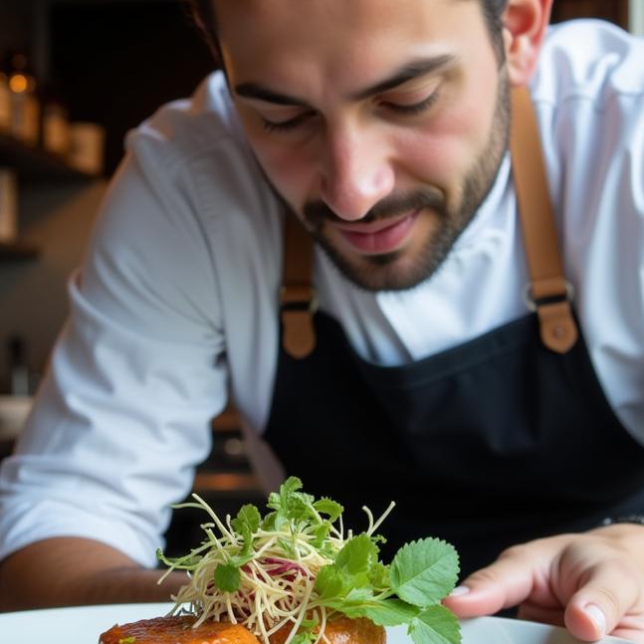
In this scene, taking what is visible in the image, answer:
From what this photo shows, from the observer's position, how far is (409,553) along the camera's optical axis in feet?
2.57

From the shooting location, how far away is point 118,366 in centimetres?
156

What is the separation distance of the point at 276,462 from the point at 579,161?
55cm

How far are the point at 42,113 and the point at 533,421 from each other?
9.94 ft

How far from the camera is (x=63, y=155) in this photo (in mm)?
4268

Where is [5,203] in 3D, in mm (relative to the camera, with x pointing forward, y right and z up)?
(4163, -1000, 375)

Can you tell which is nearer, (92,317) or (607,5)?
(92,317)

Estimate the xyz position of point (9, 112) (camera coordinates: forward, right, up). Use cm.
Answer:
(392, -93, 62)

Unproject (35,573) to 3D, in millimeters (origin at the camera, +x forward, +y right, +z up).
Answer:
(1322, -291, -255)

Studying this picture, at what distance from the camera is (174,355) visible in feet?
5.21

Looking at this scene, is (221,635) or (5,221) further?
(5,221)

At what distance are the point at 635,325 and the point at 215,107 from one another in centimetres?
58

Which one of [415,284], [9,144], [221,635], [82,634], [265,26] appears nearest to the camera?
[221,635]

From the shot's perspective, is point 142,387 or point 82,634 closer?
point 82,634

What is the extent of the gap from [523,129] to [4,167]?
302 centimetres

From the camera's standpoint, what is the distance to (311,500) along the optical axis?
2.94 feet

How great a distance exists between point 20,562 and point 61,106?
3255mm

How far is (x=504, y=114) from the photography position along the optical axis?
4.81 ft

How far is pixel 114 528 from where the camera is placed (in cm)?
148

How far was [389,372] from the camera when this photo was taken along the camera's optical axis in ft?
5.12

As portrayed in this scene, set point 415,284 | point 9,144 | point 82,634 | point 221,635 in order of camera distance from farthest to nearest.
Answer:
point 9,144
point 415,284
point 82,634
point 221,635

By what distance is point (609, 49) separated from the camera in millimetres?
1686

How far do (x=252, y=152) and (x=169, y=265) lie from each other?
17 centimetres
